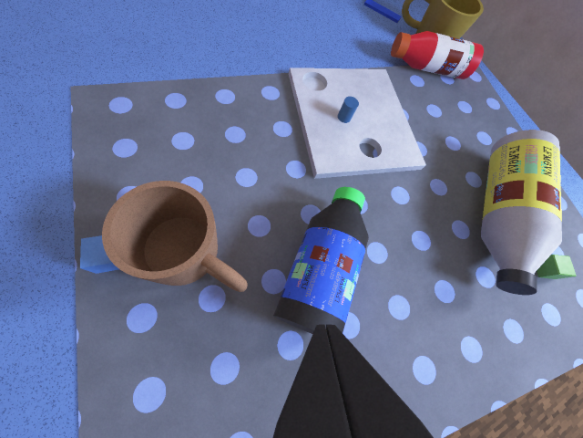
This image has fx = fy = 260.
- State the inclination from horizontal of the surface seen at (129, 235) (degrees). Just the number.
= 87
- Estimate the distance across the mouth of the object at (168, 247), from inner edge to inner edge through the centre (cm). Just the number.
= 6.3
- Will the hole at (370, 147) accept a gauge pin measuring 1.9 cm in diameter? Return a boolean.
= True
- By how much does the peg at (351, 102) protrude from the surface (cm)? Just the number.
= 2.4
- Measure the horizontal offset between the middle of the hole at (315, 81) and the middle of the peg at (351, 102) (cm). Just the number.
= 6.5
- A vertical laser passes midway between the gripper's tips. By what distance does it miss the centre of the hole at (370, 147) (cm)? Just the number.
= 22.0
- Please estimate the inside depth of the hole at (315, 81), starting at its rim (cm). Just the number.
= 0.8
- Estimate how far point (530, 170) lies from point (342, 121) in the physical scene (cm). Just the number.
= 20.7
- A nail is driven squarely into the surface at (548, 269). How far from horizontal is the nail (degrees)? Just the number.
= 0
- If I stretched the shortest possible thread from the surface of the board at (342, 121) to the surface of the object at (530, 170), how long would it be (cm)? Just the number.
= 7.4
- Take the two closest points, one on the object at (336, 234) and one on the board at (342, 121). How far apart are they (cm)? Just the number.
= 3.3
